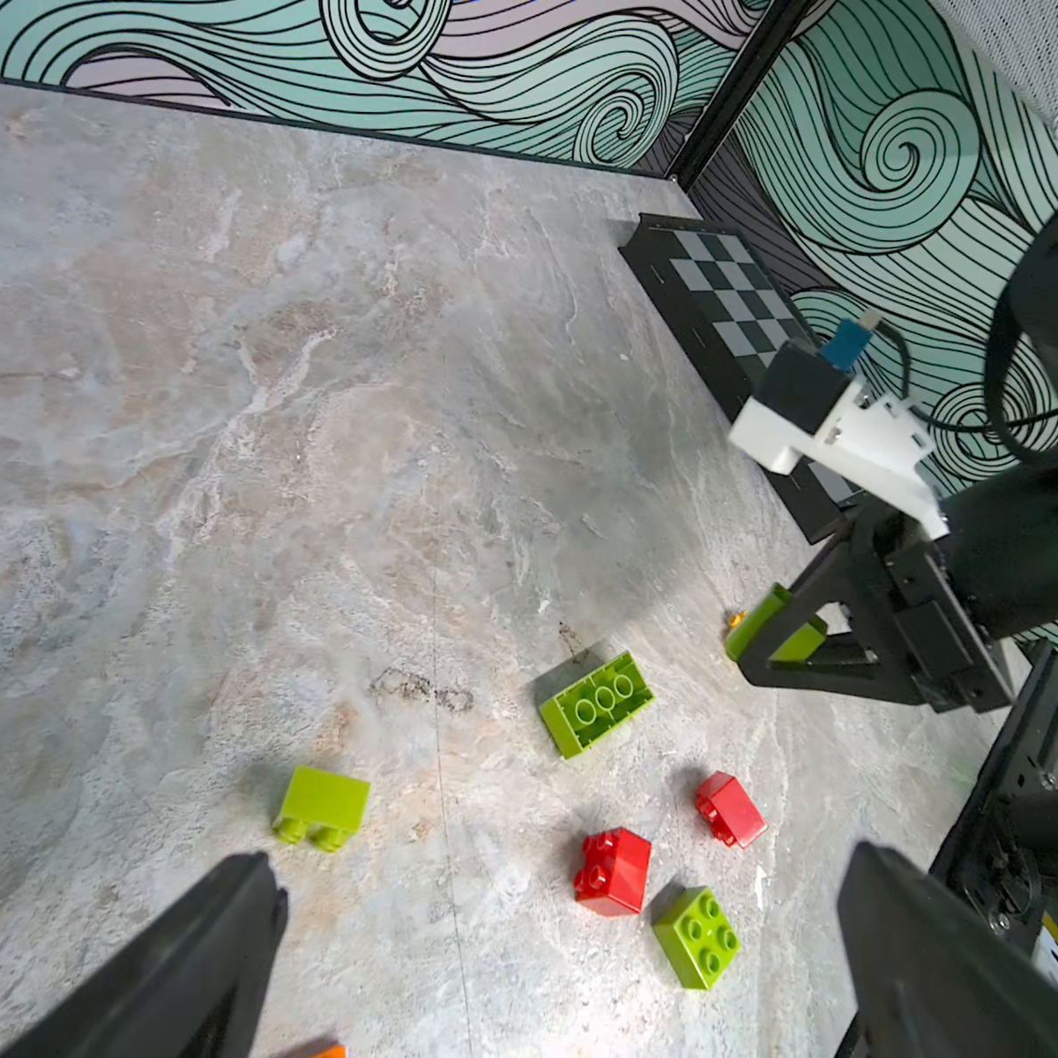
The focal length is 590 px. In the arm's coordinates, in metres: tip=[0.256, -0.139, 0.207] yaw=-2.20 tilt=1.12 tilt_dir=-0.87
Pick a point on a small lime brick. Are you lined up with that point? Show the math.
Small lime brick: at (694, 931)
Spot straight below the gripper: (339, 932)
Error right in the image ≈ 0.174 m
Error up in the image ≈ 0.003 m
Image right, in the arm's axes = (cos(yaw), sin(yaw)) = (cos(-2.20), sin(-2.20)) = (-0.589, -0.808)
Image up, in the arm's axes = (-sin(yaw), cos(yaw)) = (0.808, -0.589)
Move = error right * image right + error up * image up = 0.174 * (-0.589, -0.808) + 0.003 * (0.808, -0.589) = (-0.100, -0.142) m
New position = tip + move = (0.256, -0.139) + (-0.100, -0.142) = (0.156, -0.281) m
Length of the move = sqrt((-0.100)^2 + (-0.142)^2) = 0.174 m
Lined up (within 0.02 m)? 0.174 >= 0.02, so no
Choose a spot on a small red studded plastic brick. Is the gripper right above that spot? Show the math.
Small red studded plastic brick: at (611, 879)
Spot straight below the gripper: (339, 932)
Error right in the image ≈ 0.118 m
Error up in the image ≈ 0.022 m
Image right, in the arm's axes = (cos(yaw), sin(yaw)) = (cos(-2.20), sin(-2.20)) = (-0.589, -0.808)
Image up, in the arm's axes = (-sin(yaw), cos(yaw)) = (0.808, -0.589)
Move = error right * image right + error up * image up = 0.118 * (-0.589, -0.808) + 0.022 * (0.808, -0.589) = (-0.052, -0.108) m
New position = tip + move = (0.256, -0.139) + (-0.052, -0.108) = (0.204, -0.247) m
Length of the move = sqrt((-0.052)^2 + (-0.108)^2) = 0.120 m
Lined up (within 0.02 m)? 0.120 >= 0.02, so no
